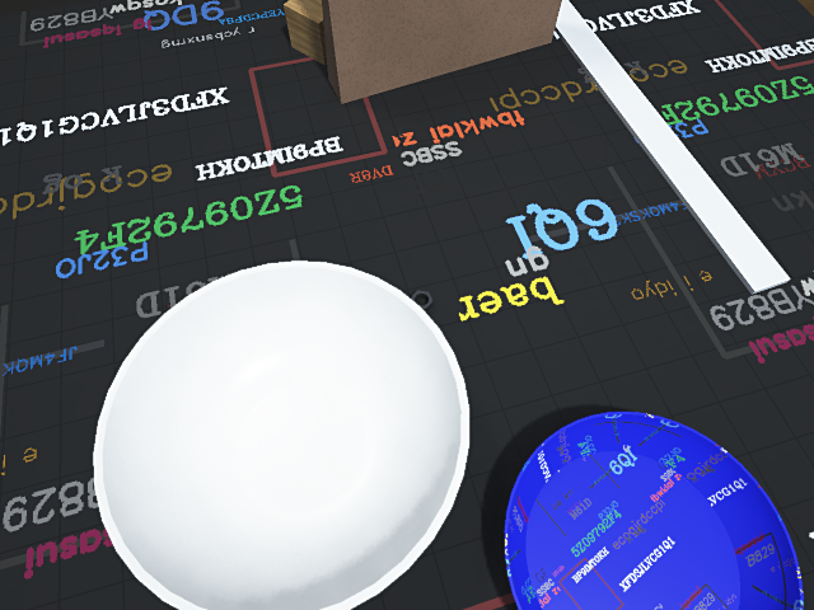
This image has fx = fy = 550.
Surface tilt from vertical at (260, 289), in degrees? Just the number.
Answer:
23
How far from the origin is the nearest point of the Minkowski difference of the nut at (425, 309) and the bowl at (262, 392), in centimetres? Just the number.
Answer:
2.8
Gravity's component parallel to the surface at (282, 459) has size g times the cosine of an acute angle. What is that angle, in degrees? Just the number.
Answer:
90
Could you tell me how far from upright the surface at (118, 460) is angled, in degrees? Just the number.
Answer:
21
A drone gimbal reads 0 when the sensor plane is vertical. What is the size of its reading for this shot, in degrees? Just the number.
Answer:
61
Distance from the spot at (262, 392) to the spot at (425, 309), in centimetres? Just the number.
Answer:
8.4
